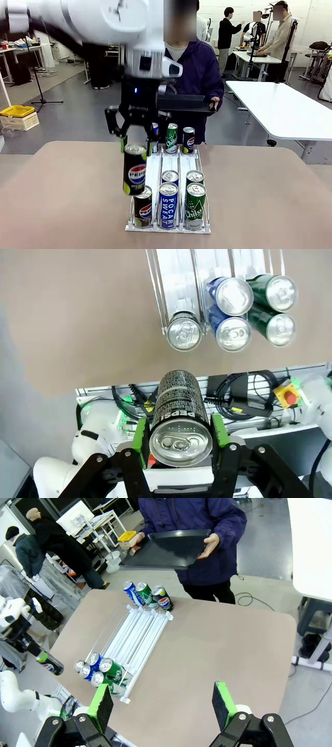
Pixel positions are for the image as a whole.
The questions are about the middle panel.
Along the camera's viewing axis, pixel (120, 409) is 68.4 centimeters out.
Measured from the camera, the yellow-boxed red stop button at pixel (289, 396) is 50.4 centimeters away.
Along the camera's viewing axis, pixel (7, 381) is 188.7 centimeters out.
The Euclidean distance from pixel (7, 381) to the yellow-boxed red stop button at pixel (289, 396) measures 287.7 centimeters.
